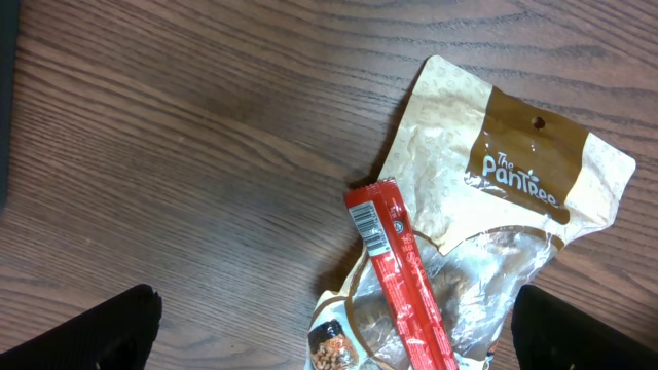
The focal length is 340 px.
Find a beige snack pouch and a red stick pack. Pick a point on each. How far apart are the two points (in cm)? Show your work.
Beige snack pouch: pixel (512, 180), depth ≈ 19.2 cm
Red stick pack: pixel (375, 205), depth ≈ 20.2 cm
Difference across the image ≈ 7.9 cm
Depth difference = 20.2 − 19.2 = 1.0 cm
Total distance = √(difference across the image² + depth difference²) = √(7.9² + 1.0²) = 8.0 cm
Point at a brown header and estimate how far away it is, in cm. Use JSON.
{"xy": [526, 152], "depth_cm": 19.3}
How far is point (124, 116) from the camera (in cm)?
20.5
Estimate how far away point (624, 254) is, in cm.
23.2
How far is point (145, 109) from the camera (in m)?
0.204
